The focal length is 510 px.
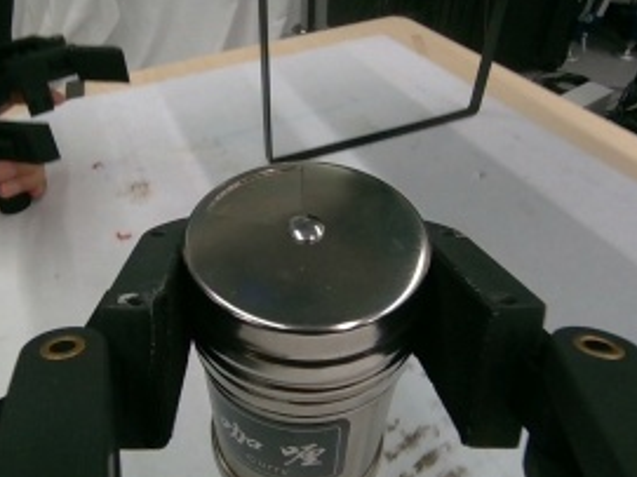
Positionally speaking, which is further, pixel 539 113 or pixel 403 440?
pixel 539 113

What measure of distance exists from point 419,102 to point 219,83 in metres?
0.201

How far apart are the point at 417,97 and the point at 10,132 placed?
368mm

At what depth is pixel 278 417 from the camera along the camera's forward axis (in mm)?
79

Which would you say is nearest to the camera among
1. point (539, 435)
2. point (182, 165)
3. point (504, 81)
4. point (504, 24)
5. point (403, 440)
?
point (539, 435)

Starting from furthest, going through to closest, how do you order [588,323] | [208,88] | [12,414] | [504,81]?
[504,81]
[208,88]
[588,323]
[12,414]

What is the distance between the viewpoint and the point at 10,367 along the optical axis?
0.264 metres

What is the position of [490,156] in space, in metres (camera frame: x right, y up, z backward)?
(0.136, 0.067, -0.431)

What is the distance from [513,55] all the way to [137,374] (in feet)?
7.291

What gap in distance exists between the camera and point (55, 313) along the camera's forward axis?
0.960 feet

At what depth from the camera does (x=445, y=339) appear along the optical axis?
0.084 meters

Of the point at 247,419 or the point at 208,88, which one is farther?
the point at 208,88

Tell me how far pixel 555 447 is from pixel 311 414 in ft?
0.105

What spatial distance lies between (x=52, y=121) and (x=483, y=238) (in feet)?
1.290

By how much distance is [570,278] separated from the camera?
33.4 centimetres

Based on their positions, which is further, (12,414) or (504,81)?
(504,81)

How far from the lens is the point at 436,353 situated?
88mm

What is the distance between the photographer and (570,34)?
210.1cm

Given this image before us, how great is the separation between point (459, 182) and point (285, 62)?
261 mm

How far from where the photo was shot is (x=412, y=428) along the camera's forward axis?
0.254 meters

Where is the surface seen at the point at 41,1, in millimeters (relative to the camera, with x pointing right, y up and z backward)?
(-836, 719, -1428)

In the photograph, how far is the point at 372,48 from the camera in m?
0.591

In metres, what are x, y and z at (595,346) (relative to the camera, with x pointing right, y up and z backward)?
(0.036, -0.014, -0.072)
